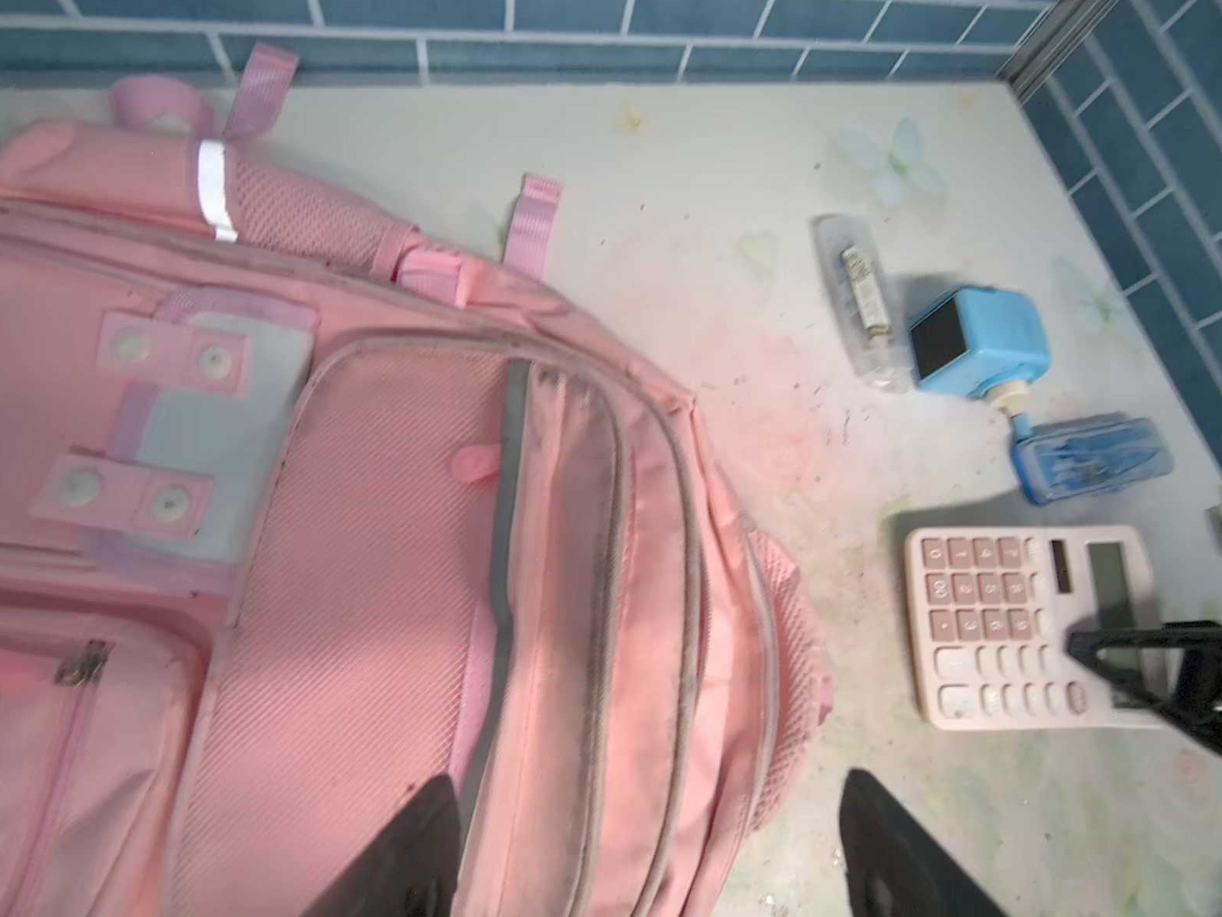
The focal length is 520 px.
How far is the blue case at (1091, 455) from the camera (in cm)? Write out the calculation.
Physical size ~ 6.2 cm
Edge pixels: (1085, 420), (1099, 493)
Size in the image = sqrt((1099 - 1085)**2 + (493 - 420)**2) = 74 px
Distance from the camera = focal length * physical size / size in the image = 520 * 6.2 / 74 = 43.6 cm
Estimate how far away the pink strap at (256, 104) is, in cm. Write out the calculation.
Physical size ~ 6.0 cm
Edge pixels: (245, 137), (277, 49)
Size in the image = sqrt((277 - 245)**2 + (137 - 49)**2) = 94 px
Distance from the camera = focal length * physical size / size in the image = 520 * 6.0 / 94 = 33.2 cm
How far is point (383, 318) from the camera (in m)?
0.259
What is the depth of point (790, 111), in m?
0.459
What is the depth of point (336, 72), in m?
0.360
